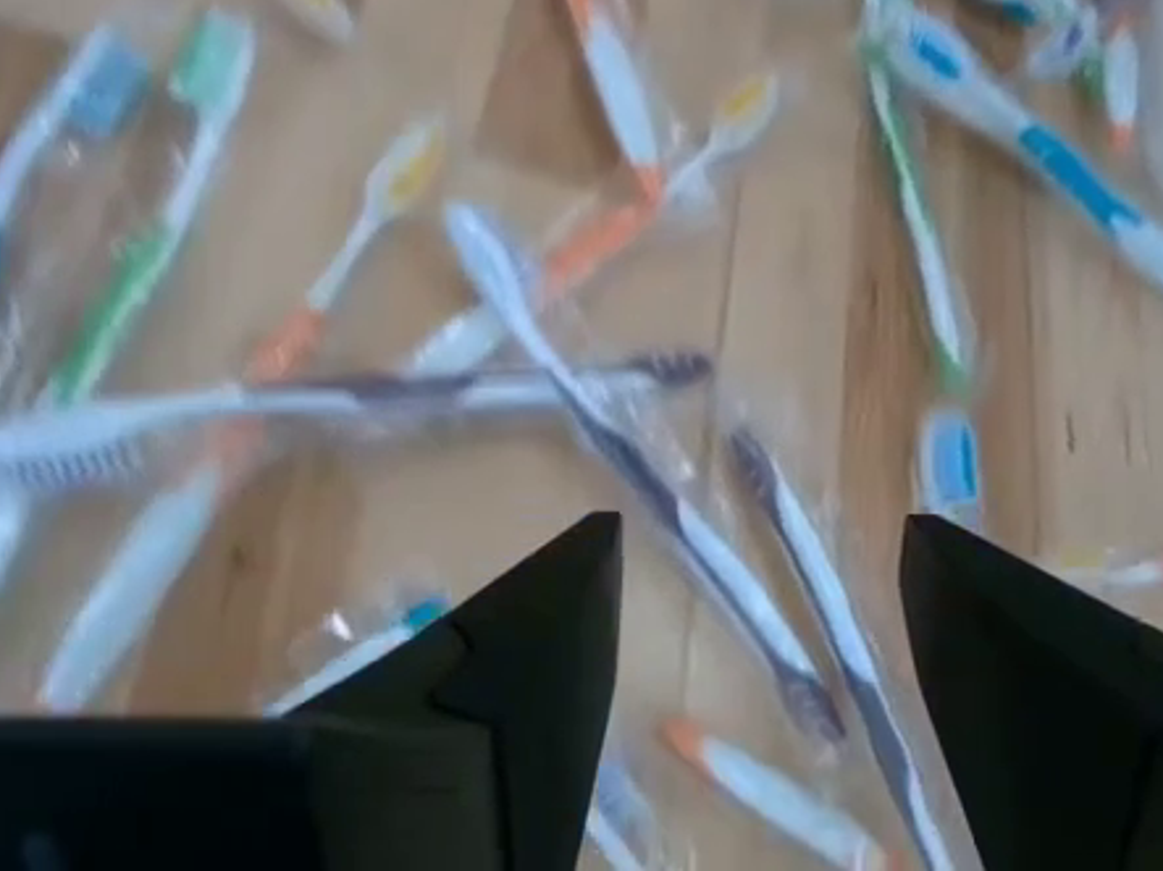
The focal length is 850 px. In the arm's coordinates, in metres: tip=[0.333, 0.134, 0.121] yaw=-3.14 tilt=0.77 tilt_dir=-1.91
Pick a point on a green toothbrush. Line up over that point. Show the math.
Green toothbrush: pixel (219, 48)
Spot straight below the gripper: (567, 639)
Error right in the picture ≈ -0.110 m
Error up in the picture ≈ 0.156 m
Picture right, in the arm's axes = (cos(yaw), sin(yaw)) = (cos(-3.14), sin(-3.14)) = (-1.000, -0.002)
Picture up, in the arm's axes = (-sin(yaw), cos(yaw)) = (0.002, -1.000)
Move = error right · picture right + error up · picture up = -0.110 · (-1.000, -0.002) + 0.156 · (0.002, -1.000) = (0.110, -0.156) m
New position = tip + move = (0.333, 0.134) + (0.110, -0.156) = (0.443, -0.022) m
Length of the move = √(0.110² + (-0.156)²) = 0.191 m
Lined up before the move (within 0.02 m)? 0.191 ≥ 0.02, so no
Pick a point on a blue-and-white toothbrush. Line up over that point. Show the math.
Blue-and-white toothbrush: pixel (935, 66)
Spot straight below the gripper: (567, 639)
Error right in the picture ≈ 0.121 m
Error up in the picture ≈ 0.206 m
Picture right, in the arm's axes = (cos(yaw), sin(yaw)) = (cos(-3.14), sin(-3.14)) = (-1.000, -0.002)
Picture up, in the arm's axes = (-sin(yaw), cos(yaw)) = (0.002, -1.000)
Move = error right · picture right + error up · picture up = 0.121 · (-1.000, -0.002) + 0.206 · (0.002, -1.000) = (-0.121, -0.206) m
New position = tip + move = (0.333, 0.134) + (-0.121, -0.206) = (0.212, -0.072) m
Length of the move = √((-0.121)² + (-0.206)²) = 0.239 m
Lined up before the move (within 0.02 m)? 0.239 ≥ 0.02, so no
